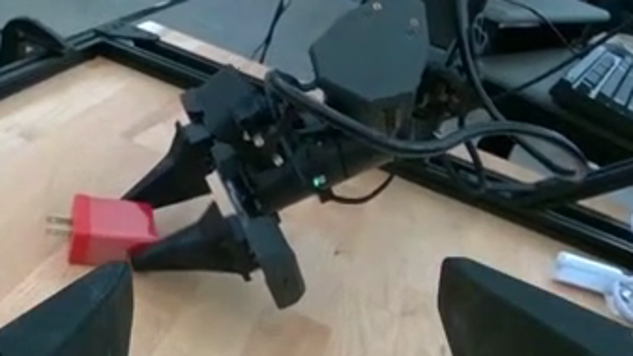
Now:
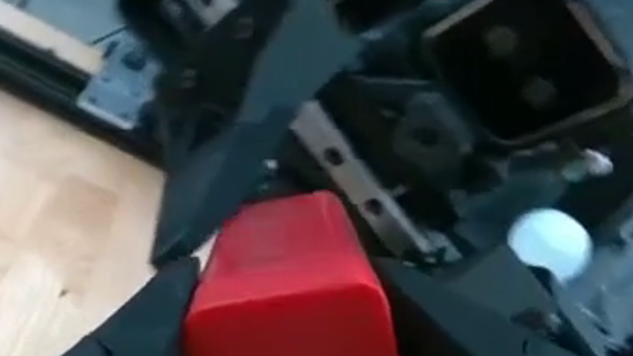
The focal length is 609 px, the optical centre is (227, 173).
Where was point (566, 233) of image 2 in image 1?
out of view
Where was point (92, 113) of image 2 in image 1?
hidden
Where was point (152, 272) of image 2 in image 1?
[400, 244]
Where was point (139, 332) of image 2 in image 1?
on the gripper
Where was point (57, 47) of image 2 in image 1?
hidden
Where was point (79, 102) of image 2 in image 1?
hidden
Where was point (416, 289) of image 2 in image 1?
on the gripper
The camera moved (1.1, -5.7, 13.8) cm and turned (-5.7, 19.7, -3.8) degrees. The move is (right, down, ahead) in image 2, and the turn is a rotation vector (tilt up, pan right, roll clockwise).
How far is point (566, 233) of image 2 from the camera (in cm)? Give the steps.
Match in image 1: out of view, so can't triangulate
Depth ≈ 48.6 cm
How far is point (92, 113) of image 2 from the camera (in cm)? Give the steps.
Match in image 1: hidden, so can't triangulate
Depth ≈ 51.5 cm
